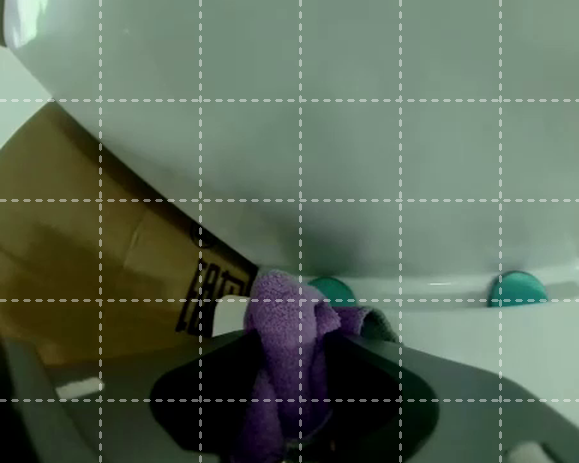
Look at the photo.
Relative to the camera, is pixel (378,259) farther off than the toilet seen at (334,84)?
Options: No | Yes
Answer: Yes
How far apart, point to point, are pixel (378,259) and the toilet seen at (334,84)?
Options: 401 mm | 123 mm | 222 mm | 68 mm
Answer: 123 mm
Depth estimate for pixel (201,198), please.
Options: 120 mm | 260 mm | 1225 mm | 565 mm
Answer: 120 mm
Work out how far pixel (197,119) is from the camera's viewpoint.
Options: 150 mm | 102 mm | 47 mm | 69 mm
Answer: 69 mm
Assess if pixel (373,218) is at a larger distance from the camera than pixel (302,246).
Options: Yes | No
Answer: No
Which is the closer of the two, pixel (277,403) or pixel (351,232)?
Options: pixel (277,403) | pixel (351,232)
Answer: pixel (277,403)
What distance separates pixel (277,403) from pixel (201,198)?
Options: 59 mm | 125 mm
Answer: 125 mm
